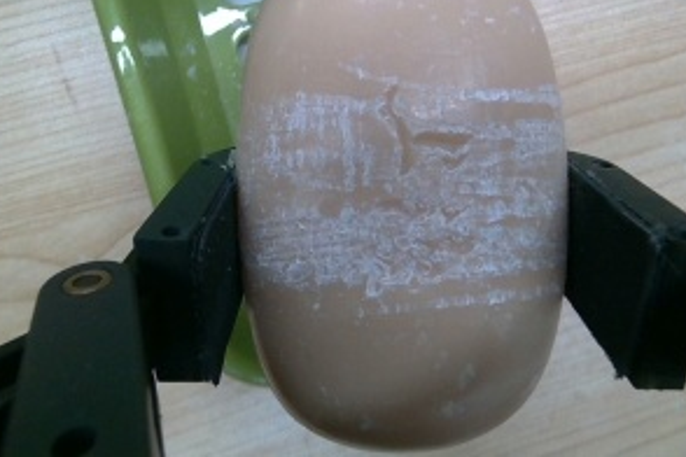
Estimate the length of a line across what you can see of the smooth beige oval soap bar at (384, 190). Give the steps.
Real size: about 5.1 cm
Endpoints: (241, 190), (565, 190)
Apparent size = 565 - 241 = 324 px
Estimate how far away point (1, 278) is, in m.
0.152
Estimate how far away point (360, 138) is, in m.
0.071
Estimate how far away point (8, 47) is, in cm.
14.5
